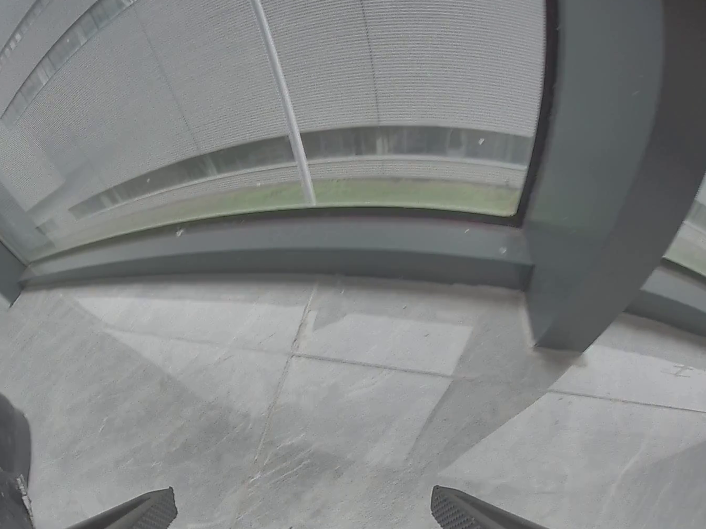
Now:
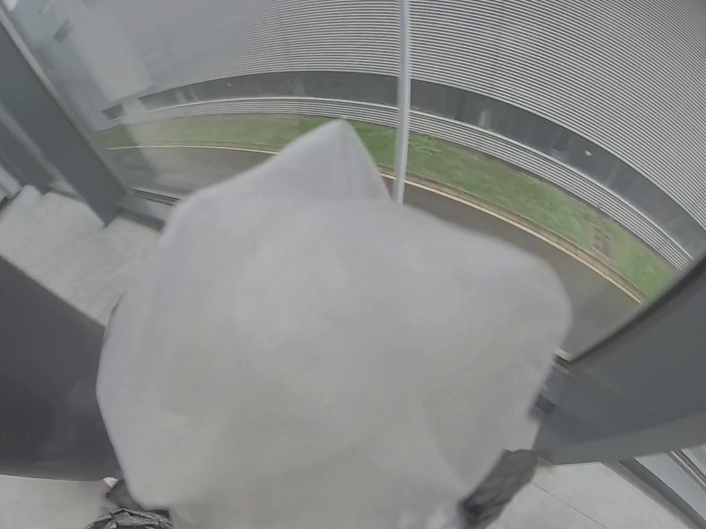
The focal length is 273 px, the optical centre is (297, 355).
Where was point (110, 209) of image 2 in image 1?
[14, 287]
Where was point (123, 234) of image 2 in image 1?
[23, 305]
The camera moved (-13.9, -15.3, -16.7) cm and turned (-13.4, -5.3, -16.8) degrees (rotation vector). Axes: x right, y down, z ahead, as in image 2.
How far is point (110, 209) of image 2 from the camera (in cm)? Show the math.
In image 1: (14, 287)
Lens distortion: too large to triangulate
Estimated depth ≈ 85.2 cm
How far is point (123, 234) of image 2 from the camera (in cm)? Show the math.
In image 1: (23, 305)
Lens distortion: too large to triangulate
Estimated depth ≈ 84.3 cm
